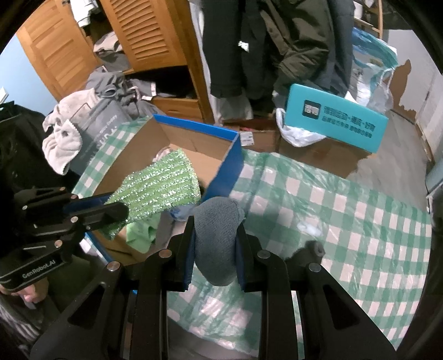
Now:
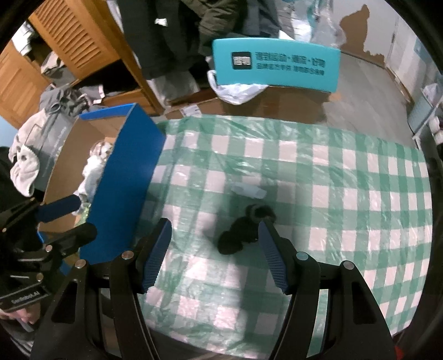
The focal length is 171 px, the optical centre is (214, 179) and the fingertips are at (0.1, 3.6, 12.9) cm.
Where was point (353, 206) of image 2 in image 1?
[373, 252]
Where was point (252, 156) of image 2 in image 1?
[315, 202]
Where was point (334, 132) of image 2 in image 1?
[372, 194]
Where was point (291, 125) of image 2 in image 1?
[345, 183]
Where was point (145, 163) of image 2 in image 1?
[225, 186]
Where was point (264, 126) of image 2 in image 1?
[327, 178]
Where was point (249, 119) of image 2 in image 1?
[317, 170]
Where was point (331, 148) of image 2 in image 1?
[368, 206]
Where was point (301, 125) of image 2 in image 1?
[352, 184]
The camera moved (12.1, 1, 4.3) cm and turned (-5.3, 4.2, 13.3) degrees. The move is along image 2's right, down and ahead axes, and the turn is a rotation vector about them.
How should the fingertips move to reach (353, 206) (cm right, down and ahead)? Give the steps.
Match in image 1: (373, 252)
Lens distortion: too large to triangulate
Depth ~ 20.8 cm
Right of the camera ~ 22.6 cm
Down from the camera ~ 4.5 cm
From the fingertips = (right, down, depth) - fingertips = (22.6, 4.5, 20.8) - (0.1, 3.6, 12.9) = (22.5, 0.9, 7.9) cm
Between the fingers? no
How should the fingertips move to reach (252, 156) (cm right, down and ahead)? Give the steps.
Match in image 1: (315, 202)
Lens distortion: too large to triangulate
Depth ~ 27.4 cm
Right of the camera = (x - centre x) * depth / focal length = (252 - 214) * 27.4 / 171 = 6.1 cm
Down from the camera = (y - centre y) * depth / focal length = (156 - 179) * 27.4 / 171 = -3.7 cm
From the fingertips = (right, down, depth) - fingertips = (6.1, -3.7, 27.4) - (0.1, 3.6, 12.9) = (6.0, -7.3, 14.5) cm
Between the fingers? no
